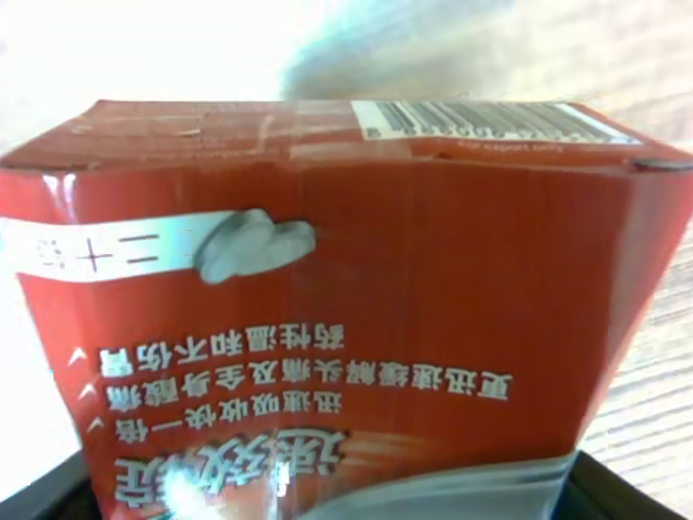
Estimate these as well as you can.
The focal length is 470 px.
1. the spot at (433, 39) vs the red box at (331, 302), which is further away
spot at (433, 39)
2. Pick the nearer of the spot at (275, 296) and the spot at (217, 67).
spot at (275, 296)
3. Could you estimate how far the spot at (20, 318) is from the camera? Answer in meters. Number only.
0.19
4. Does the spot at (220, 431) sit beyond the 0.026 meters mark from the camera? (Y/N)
Y
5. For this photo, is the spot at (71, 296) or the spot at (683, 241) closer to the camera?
spot at (71, 296)
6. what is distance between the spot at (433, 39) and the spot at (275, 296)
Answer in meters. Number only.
0.13
